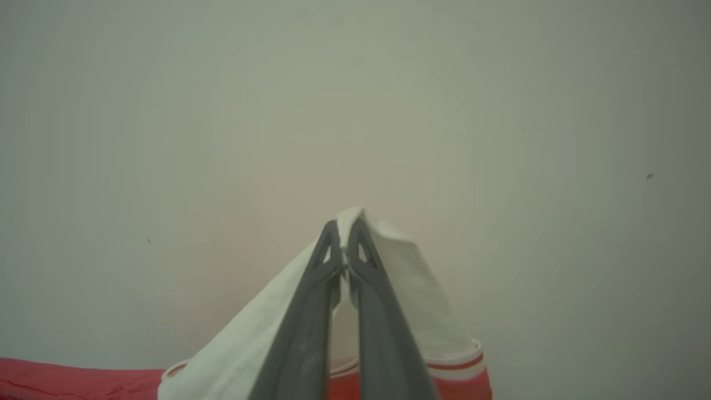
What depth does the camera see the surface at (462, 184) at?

roughly 10.9 in

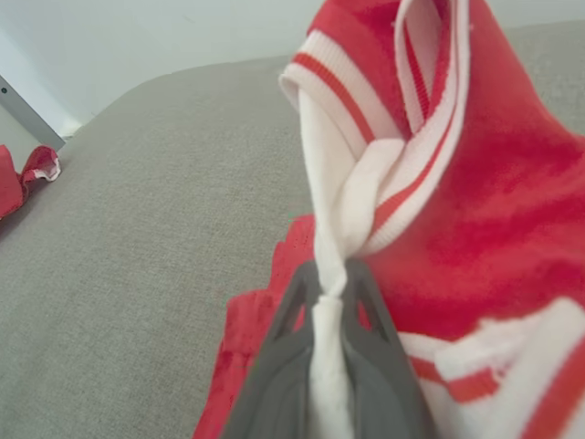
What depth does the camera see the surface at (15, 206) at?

roughly 18.9 in

